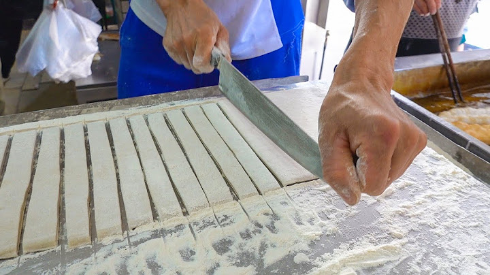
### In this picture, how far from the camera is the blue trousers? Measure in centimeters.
119.3

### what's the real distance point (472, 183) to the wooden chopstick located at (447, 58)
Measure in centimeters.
64.6

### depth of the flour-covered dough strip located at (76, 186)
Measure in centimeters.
86.9

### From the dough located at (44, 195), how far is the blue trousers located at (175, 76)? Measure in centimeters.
44.9

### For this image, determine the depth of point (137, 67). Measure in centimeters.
116.9

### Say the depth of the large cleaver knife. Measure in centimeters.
84.9

